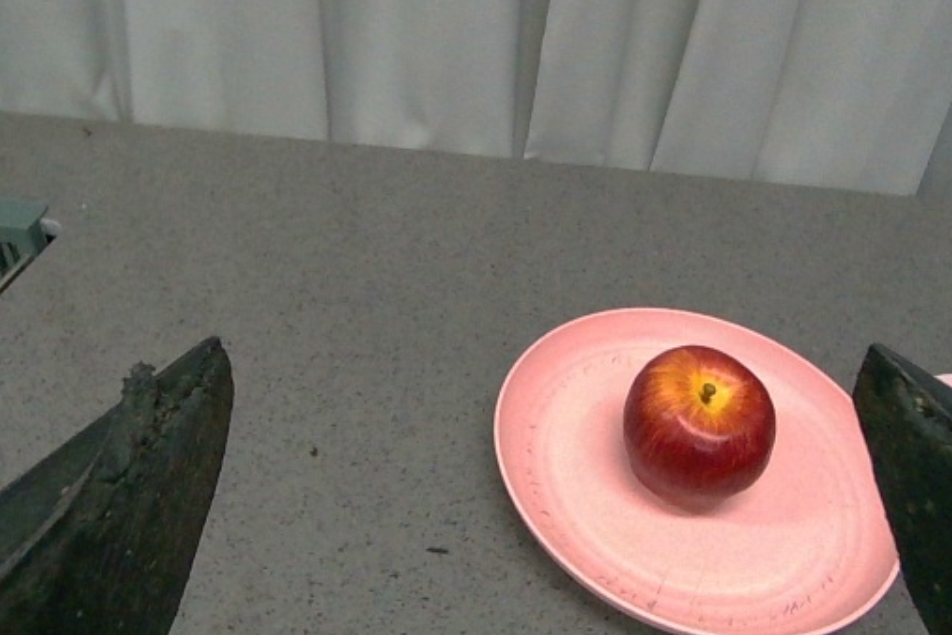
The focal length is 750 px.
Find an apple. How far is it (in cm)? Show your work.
Location: (701, 423)
Edges: (699, 346), (699, 504)
Apparent size = 504 − 346 = 158 px
Real size ≈ 8.3 cm
Distance from the camera = focal length × real size ÷ apparent size = 750 × 8.3 ÷ 158 = 39.4 cm
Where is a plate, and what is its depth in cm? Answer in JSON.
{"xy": [793, 560], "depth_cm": 39.1}
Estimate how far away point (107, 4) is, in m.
0.729
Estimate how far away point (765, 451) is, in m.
0.385
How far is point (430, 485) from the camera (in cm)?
42.3
